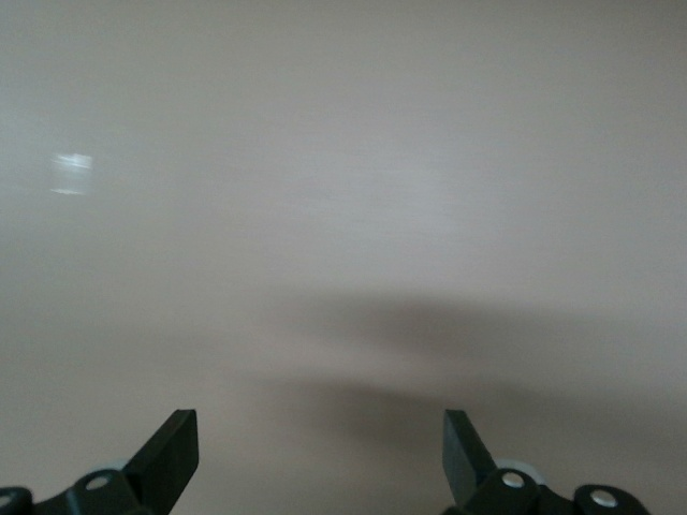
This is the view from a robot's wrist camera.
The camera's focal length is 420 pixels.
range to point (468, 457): 4.6 inches
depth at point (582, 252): 10.8 inches
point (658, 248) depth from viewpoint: 10.5 inches
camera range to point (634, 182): 10.5 inches
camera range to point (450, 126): 11.2 inches
